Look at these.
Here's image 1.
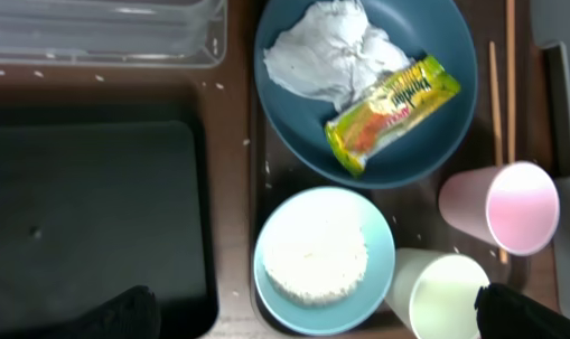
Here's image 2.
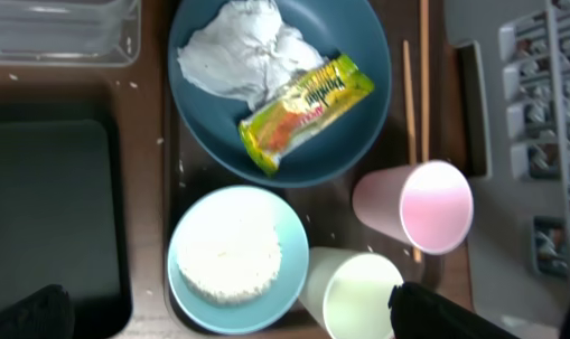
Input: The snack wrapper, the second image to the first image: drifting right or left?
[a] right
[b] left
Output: a
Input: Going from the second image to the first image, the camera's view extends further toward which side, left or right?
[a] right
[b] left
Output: b
